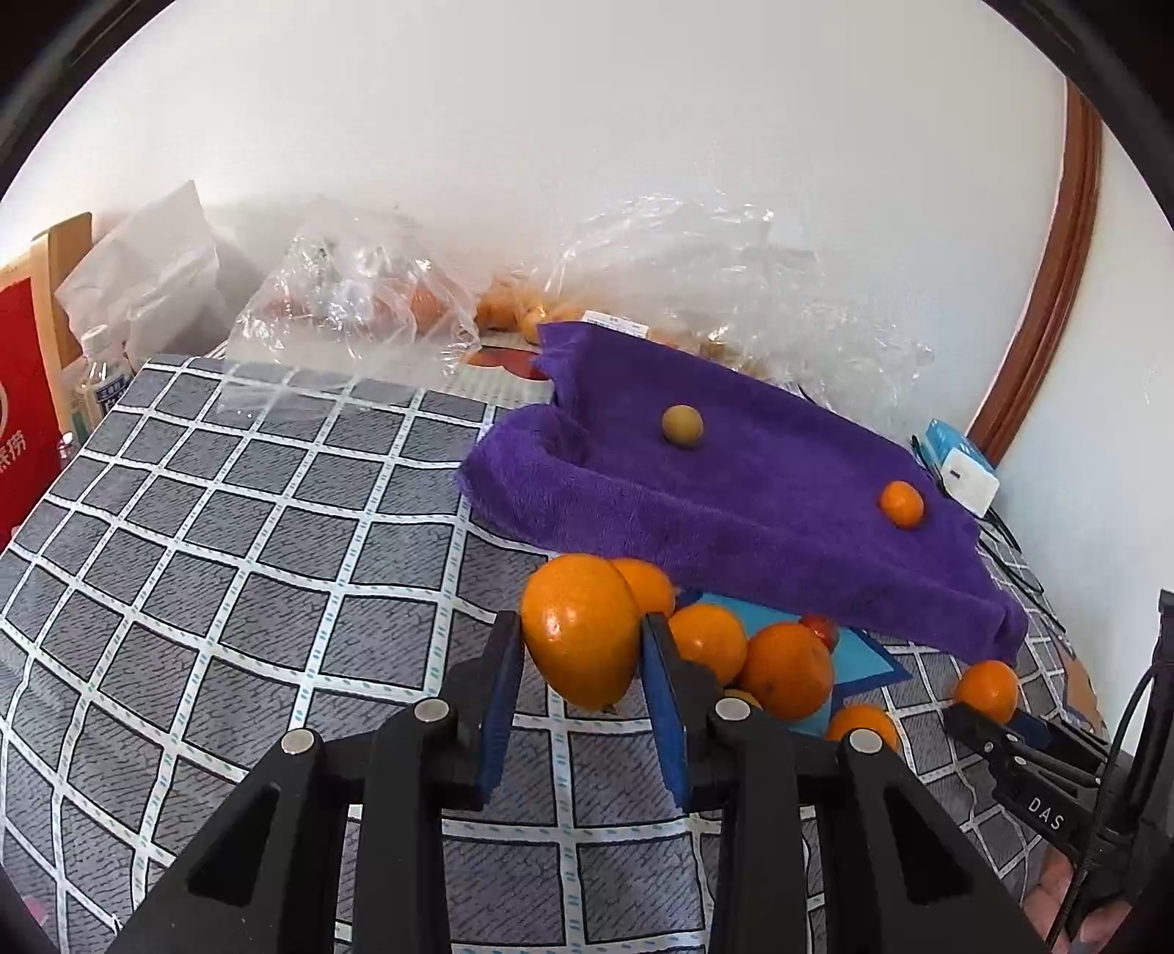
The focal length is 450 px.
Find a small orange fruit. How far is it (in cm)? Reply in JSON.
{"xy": [580, 617], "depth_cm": 10.5}
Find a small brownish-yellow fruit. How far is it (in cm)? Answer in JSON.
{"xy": [682, 422], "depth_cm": 27.1}
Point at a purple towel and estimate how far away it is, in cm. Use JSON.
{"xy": [772, 508], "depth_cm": 25.7}
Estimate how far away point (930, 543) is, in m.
0.28
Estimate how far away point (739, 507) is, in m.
0.25
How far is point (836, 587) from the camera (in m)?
0.19
